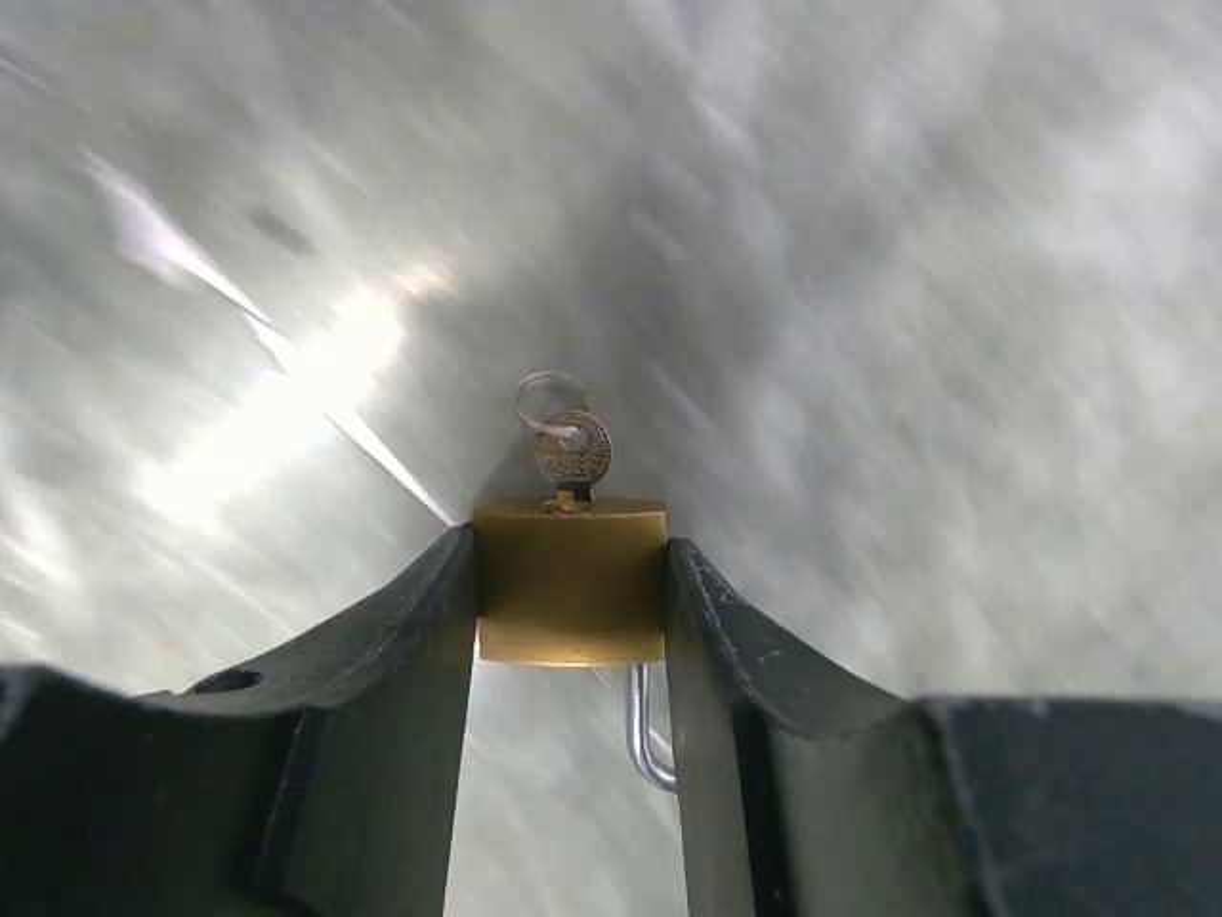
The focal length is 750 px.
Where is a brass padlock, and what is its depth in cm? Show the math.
Location: (569, 568)
Edge pixels: (569, 411), (569, 665)
Apparent size = 665 − 411 = 254 px
True size ≈ 4.8 cm
Depth = focal length × true size / apparent size = 750 × 4.8 / 254 = 14.2 cm
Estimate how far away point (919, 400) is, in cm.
15.7
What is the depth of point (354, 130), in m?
0.13
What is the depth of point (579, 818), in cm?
18.0
